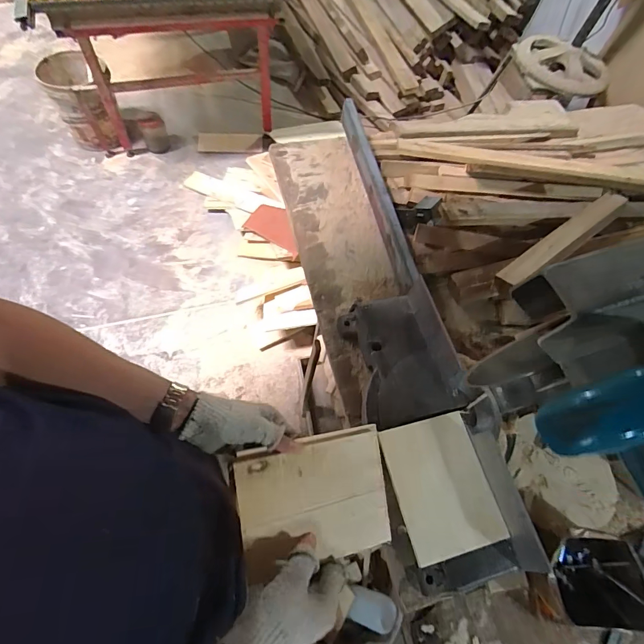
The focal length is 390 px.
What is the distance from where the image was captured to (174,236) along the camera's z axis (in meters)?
1.668

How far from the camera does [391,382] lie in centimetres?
62.3

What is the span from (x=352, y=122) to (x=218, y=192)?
1016 mm

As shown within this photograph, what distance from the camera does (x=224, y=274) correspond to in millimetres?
1585

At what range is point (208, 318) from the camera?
149.4 cm

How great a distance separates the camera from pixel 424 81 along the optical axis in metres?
1.859

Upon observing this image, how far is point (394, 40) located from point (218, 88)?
2.954 feet

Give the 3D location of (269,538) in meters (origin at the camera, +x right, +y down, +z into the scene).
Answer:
(-0.060, 0.248, 0.445)

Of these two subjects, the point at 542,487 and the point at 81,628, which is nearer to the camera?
the point at 81,628

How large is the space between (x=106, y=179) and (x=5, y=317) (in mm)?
1626

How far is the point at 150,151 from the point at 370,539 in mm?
1925

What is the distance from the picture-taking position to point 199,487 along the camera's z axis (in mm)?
437

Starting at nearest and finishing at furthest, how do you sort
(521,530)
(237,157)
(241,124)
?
(521,530) < (237,157) < (241,124)

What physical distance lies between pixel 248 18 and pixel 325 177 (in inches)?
36.26

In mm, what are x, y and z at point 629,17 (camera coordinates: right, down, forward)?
(1049, -1039, 1325)

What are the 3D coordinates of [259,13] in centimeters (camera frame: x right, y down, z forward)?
(-22.0, -107.5, 135.6)

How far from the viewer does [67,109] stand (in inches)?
64.51

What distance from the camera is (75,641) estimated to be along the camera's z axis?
24.8 centimetres

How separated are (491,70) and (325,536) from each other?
2.206 meters

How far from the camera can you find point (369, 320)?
0.684 metres

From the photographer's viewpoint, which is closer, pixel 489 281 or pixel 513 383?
pixel 513 383

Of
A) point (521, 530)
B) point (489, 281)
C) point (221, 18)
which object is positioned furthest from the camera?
point (221, 18)

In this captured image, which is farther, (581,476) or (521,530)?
(581,476)
